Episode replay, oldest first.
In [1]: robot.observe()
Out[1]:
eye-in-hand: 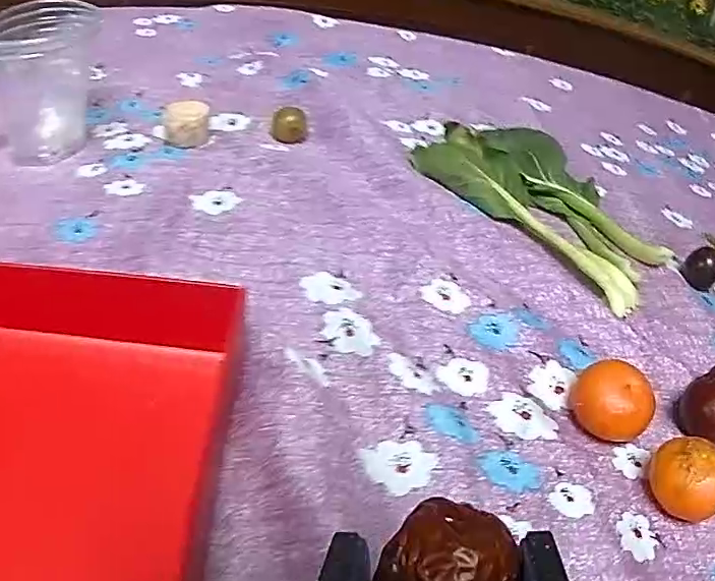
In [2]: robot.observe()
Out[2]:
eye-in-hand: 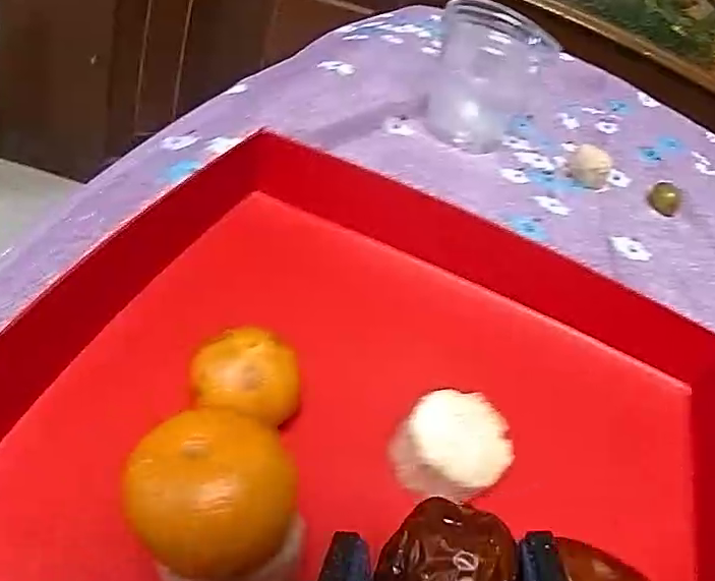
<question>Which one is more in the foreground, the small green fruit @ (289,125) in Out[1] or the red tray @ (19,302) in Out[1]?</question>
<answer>red tray</answer>
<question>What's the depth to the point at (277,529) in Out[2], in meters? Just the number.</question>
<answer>0.116</answer>
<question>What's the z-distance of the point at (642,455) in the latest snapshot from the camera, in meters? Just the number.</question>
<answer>0.220</answer>
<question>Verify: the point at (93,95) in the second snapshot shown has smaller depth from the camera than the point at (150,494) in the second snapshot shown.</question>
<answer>No</answer>
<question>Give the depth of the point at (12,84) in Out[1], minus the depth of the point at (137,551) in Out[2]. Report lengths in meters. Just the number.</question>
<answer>0.160</answer>
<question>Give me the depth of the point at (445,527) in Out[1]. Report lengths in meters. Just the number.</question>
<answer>0.108</answer>
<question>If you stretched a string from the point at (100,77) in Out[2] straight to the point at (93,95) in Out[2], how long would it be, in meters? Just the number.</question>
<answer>0.055</answer>
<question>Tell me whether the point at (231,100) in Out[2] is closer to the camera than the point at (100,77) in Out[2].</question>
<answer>Yes</answer>
